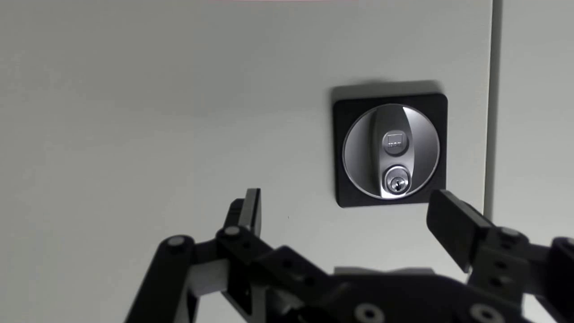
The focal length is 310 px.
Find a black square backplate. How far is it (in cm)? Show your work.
Position in the image: (431, 103)
Endpoints: (334, 153), (446, 147)
Span in the image = √((446 − 334)² + (153 − 147)²) = 112 px
Actual span ≈ 8.7 cm
Distance from the camera = focal length × actual span ÷ span in the image = 310 × 8.7 ÷ 112 = 24.1 cm
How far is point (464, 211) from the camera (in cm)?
12.9
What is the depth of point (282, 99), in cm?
23.7
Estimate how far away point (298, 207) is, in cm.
25.1
